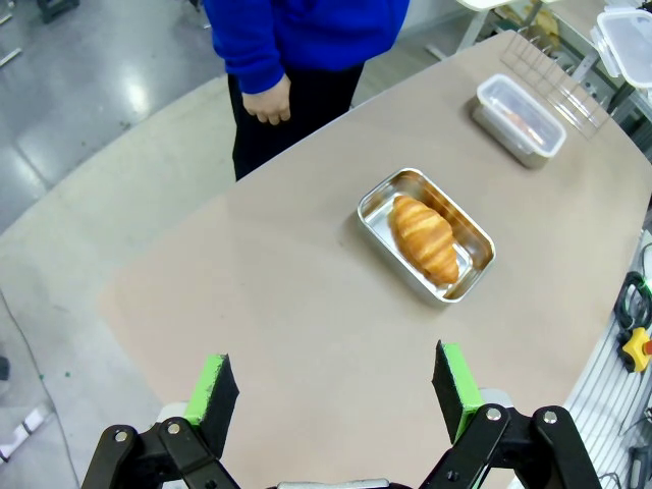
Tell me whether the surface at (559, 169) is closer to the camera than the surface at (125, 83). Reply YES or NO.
YES
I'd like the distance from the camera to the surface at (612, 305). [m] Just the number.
0.546
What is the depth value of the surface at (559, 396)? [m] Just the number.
0.468
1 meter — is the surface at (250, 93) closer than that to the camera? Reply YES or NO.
YES
